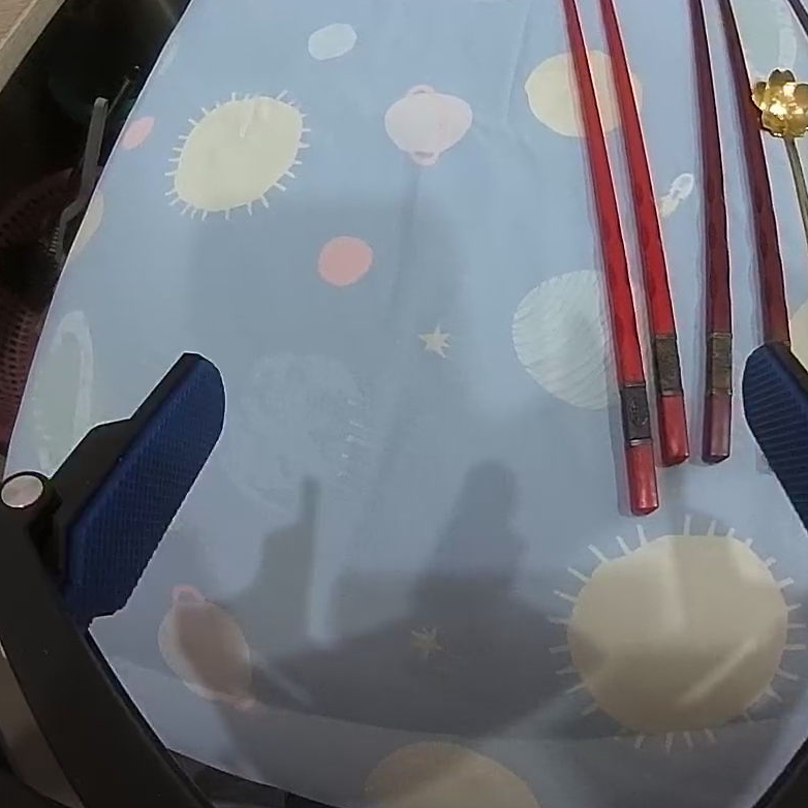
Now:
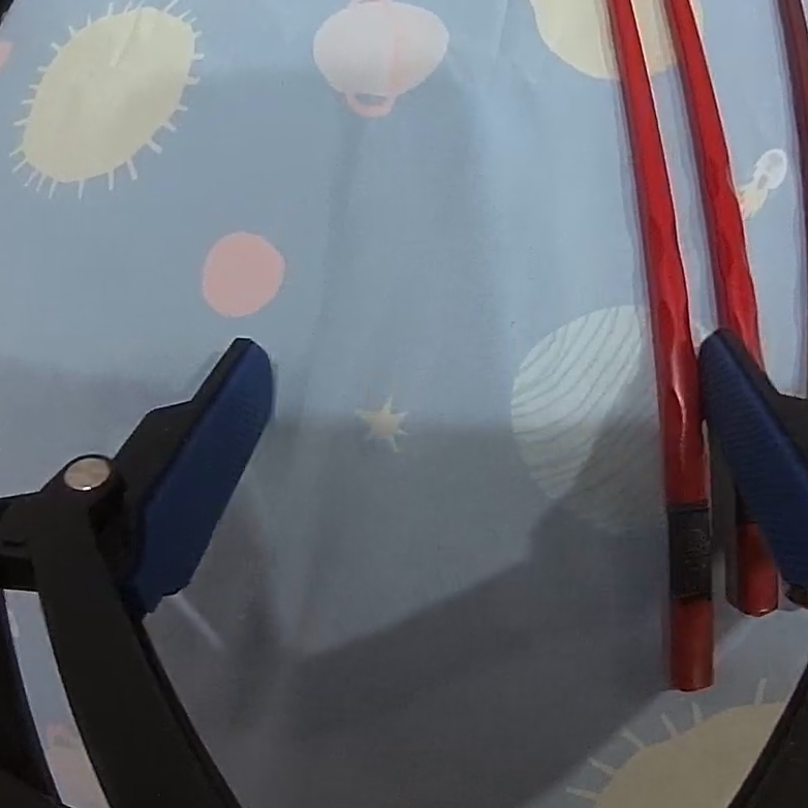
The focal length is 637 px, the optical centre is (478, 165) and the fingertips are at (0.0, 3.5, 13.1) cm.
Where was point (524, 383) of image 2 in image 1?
[520, 316]
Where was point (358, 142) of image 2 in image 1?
[417, 179]
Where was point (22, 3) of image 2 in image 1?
[153, 89]
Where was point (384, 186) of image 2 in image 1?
[434, 206]
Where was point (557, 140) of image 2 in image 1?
[543, 175]
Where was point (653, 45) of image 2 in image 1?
[607, 113]
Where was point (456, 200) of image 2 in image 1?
[479, 213]
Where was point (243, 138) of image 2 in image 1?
[341, 180]
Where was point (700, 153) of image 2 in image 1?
[632, 179]
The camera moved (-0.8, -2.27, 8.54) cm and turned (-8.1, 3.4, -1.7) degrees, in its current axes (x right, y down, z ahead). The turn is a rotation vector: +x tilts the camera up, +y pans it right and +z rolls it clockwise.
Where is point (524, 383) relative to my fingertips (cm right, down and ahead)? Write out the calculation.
In image 1: (520, 316)
Lens distortion: small
Corrected for the turn = (520, 316) rotated by (8.1, -3.4, 1.7) degrees = (478, 224)
Parallax in y = 224 - 383 = -159 px
Pixels from centre = 224 - 165 = 59 px
Depth = (focal length × move down - pixels from centre × move ahead) / parallax = (637 × (-2.27) - 59 × 8.54) / (-159) = (-1445.99 - 503.86) / (-159) = -1949.85 / (-159) = 12.3 cm
Right of the camera ≈ 0.9 cm
Down from the camera ≈ 4.4 cm
Offset = (right, down, depth) - fingertips = (0.9, 4.4, 12.3) - (0.0, 3.5, 13.1) = (0.9, 0.9, -0.8) cm
If I closed now, would that point be between the fingertips? yes
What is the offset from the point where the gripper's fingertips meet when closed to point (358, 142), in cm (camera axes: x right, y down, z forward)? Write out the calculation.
In image 1: (417, 179)
Lens distortion: small
Corrected for the turn = (417, 179) rotated by (8.1, -3.4, 1.7) degrees = (379, 86)
Parallax in y = 86 - 142 = -56 px
Pixels from centre = 86 - 165 = -79 px
Depth = (focal length × move down - pixels from centre × move ahead) / parallax = (637 × (-2.27) - (-79) × 8.54) / (-56) = (-1445.99 - (-674.66)) / (-56) = -771.33 / (-56) = 13.8 cm
Right of the camera = (x - centre x) × depth / focal length = (358 - 478) × 13.8 / 637 = -2.6 cm
Down from the camera = (y - centre y) × depth / focal length = (142 - 165) × 13.8 / 637 = -0.5 cm
Offset = (right, down, depth) - fingertips = (-2.6, -0.5, 13.8) - (0.0, 3.5, 13.1) = (-2.6, -4.0, 0.7) cm
If I closed now, would that point be between the fingertips? no
